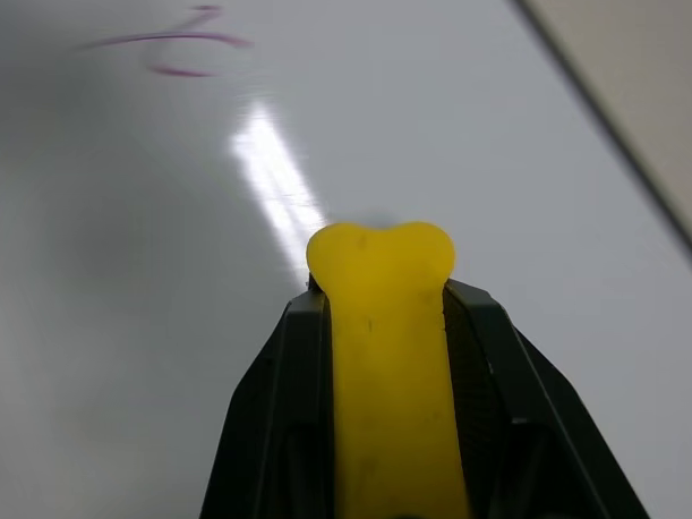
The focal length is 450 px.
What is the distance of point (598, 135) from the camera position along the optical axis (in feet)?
0.460

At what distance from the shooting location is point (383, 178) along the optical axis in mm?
129

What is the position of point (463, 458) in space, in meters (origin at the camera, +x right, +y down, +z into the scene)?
(0.020, 0.034, 0.075)

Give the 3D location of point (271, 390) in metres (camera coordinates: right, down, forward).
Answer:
(-0.011, 0.019, 0.066)

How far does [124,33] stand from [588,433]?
5.86 inches

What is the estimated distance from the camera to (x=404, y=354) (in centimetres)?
8.7

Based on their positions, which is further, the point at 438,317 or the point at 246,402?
the point at 438,317

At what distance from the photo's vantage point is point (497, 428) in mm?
64

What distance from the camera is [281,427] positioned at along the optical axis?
2.39 inches

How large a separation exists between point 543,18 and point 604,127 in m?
0.041

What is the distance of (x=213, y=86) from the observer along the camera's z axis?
0.420 ft

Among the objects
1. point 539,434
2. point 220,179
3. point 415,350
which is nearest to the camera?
point 539,434

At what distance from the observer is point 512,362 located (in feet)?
0.227

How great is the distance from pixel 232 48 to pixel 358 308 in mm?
91

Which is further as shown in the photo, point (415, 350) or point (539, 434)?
point (415, 350)

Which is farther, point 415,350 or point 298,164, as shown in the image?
point 298,164

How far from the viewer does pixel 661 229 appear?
13.8cm

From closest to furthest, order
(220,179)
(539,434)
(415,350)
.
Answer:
(539,434) < (415,350) < (220,179)

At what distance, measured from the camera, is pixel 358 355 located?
86 millimetres

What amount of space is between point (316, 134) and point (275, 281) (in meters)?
0.045

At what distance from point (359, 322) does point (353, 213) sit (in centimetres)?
4.4

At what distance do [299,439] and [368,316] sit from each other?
33mm

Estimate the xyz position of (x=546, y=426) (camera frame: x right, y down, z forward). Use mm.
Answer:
(28, 23, 61)
